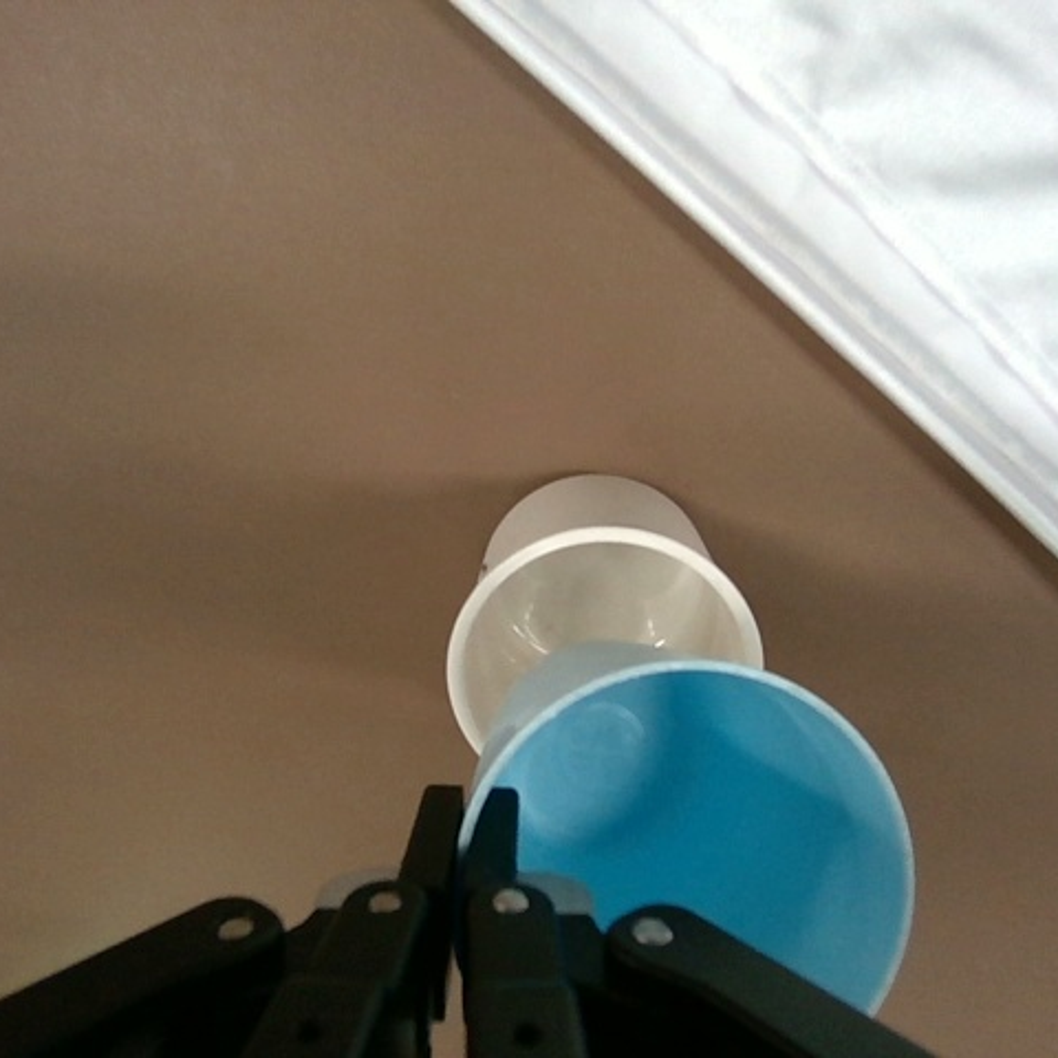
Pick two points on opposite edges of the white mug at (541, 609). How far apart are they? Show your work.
True size ~ 7.8 cm
Edges: (450, 637), (708, 559)
Size in the image = sqrt((708 - 450)**2 + (637 - 559)**2) = 270 px
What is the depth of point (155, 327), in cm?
31.5
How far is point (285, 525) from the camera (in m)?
0.337
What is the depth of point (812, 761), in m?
0.173
